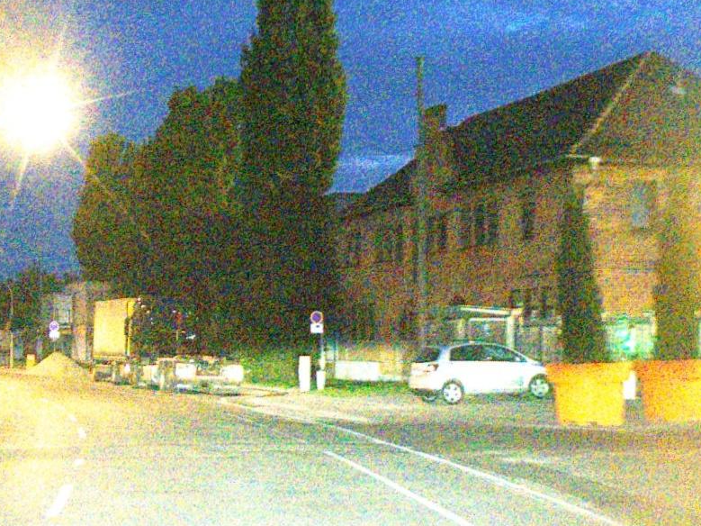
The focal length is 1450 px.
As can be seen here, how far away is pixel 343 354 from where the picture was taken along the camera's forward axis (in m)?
64.4

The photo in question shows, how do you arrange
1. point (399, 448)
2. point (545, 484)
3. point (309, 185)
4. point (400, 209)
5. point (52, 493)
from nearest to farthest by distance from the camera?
1. point (52, 493)
2. point (545, 484)
3. point (399, 448)
4. point (400, 209)
5. point (309, 185)

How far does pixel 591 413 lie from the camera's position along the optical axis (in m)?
29.4

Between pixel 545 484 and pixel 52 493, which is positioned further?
pixel 545 484

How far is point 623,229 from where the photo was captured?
148ft

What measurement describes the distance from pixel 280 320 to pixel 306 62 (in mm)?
11981

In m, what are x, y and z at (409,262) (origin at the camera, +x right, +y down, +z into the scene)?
(2.31, -0.02, 56.83)

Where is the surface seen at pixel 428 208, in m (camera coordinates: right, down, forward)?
(2.93, -1.94, 55.14)

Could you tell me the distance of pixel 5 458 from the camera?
20726mm

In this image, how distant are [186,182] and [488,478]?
5790 centimetres

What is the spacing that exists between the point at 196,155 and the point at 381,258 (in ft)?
59.7

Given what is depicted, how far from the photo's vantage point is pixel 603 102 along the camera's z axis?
48589 millimetres

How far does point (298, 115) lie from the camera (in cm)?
6588

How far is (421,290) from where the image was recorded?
49945 mm

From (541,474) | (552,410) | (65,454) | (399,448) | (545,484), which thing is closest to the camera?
(545,484)

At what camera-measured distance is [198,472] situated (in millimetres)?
18330

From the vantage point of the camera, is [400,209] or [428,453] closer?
[428,453]

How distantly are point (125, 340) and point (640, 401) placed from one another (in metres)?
30.8

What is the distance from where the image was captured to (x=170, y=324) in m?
59.7

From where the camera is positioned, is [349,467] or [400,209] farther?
[400,209]

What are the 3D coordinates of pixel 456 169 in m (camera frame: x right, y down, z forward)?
(3.83, -3.19, 53.04)

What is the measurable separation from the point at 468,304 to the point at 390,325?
24.7 ft

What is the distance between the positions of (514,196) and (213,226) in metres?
28.9
